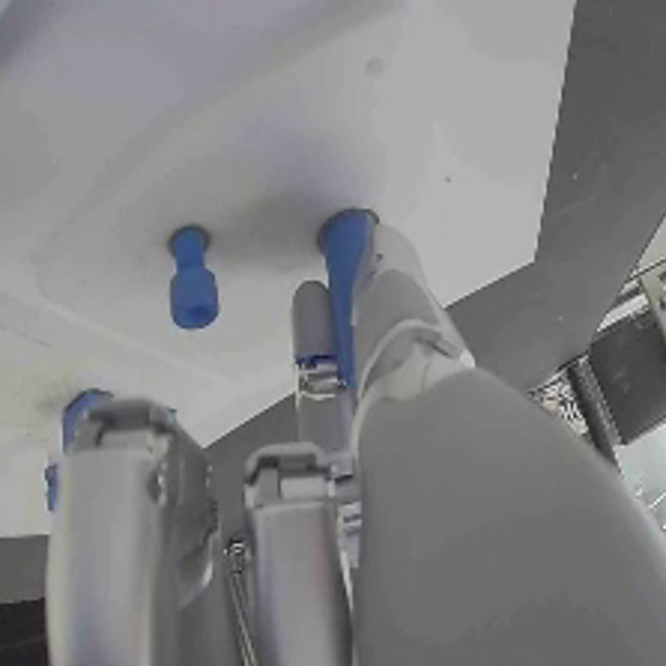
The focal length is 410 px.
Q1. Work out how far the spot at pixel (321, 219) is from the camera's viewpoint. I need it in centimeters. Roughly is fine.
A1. About 13 cm.

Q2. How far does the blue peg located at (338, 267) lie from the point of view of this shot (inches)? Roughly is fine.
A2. Estimated at 5 in.

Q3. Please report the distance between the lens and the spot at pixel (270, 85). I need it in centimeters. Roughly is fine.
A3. That's 9 cm.

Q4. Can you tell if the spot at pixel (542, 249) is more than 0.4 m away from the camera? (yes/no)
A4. no

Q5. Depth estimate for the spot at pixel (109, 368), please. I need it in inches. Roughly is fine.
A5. Somewhere near 6 in.

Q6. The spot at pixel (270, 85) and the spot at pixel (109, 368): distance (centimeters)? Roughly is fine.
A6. Estimated: 11 cm.

